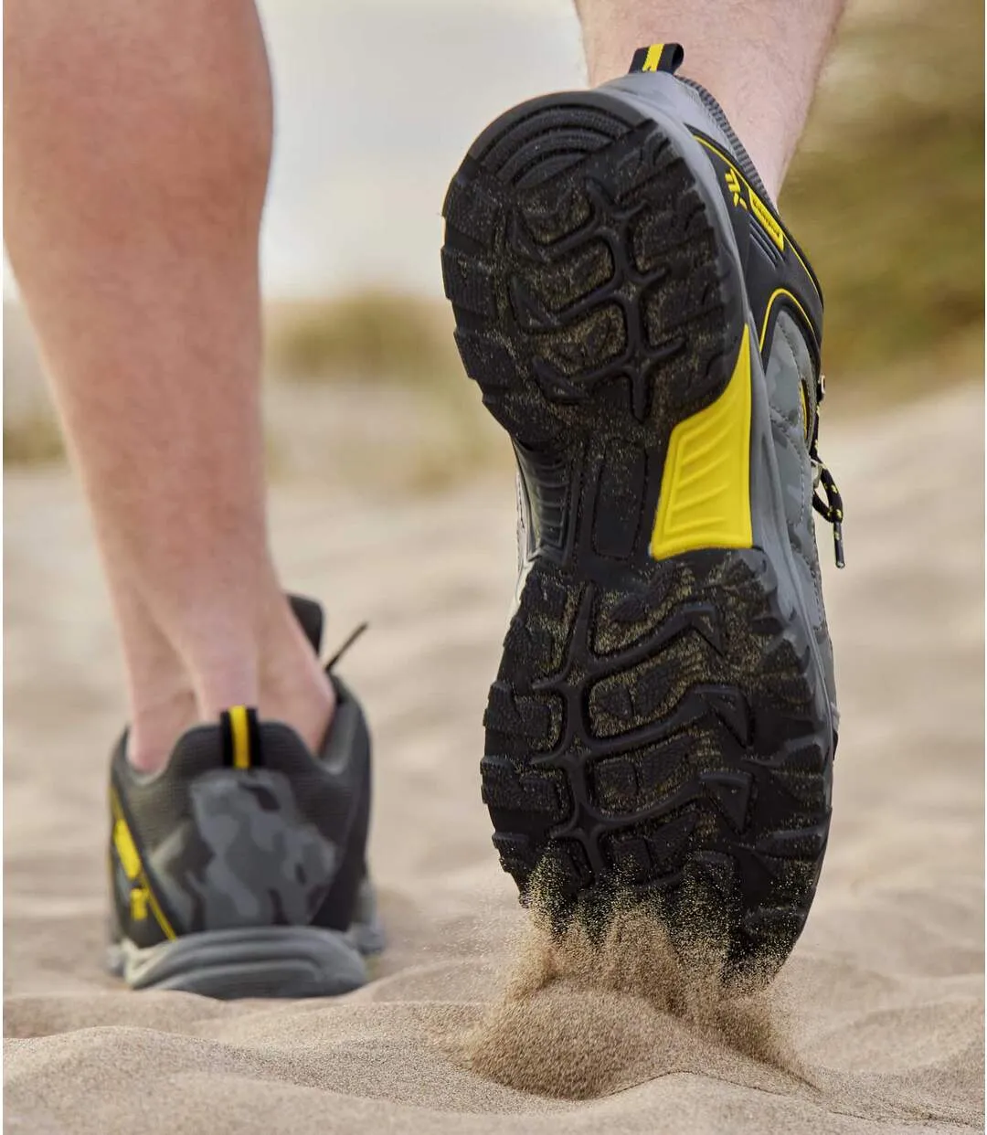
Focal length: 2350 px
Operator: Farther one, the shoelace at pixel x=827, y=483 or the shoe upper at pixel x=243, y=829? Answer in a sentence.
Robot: The shoe upper is farther.
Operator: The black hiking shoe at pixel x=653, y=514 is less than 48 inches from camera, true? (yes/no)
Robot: yes
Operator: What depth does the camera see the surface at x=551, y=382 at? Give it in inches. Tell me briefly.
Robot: Roughly 26.9 inches.
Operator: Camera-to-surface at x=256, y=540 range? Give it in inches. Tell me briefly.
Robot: Close to 35.8 inches.
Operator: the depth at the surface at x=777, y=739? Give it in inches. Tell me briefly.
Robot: 26.7 inches.
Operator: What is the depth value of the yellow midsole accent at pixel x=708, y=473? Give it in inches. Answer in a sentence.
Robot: It's roughly 26.8 inches from the lens.
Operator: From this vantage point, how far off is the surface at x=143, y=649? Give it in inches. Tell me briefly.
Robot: About 35.6 inches from the camera.
